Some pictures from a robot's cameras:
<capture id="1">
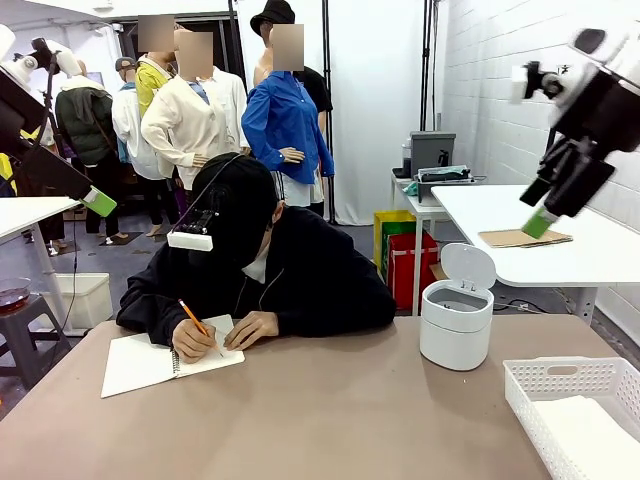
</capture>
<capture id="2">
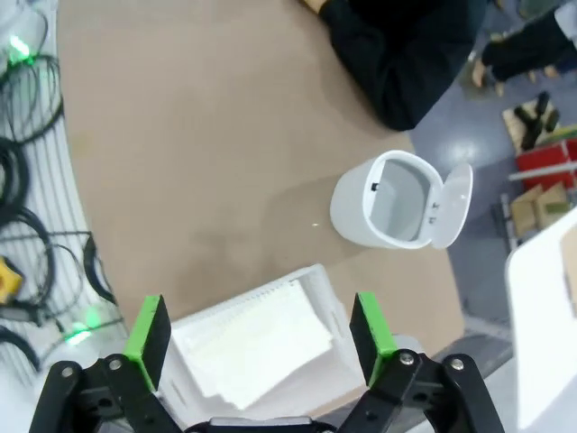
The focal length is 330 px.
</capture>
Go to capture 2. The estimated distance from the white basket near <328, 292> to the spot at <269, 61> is 40.9 centimetres.
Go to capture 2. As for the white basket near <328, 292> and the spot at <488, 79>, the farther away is the spot at <488, 79>.
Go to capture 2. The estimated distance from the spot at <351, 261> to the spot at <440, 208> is 18.4 centimetres.
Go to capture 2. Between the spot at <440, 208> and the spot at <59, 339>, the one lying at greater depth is the spot at <59, 339>.
